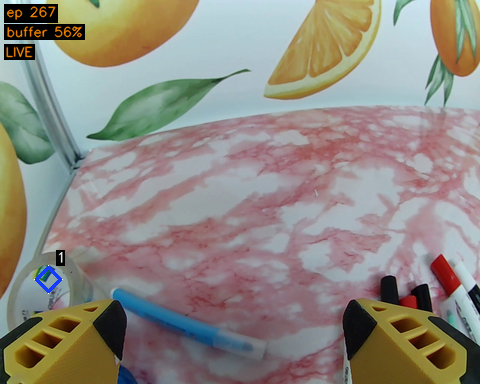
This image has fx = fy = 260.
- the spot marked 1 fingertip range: 19 centimeters
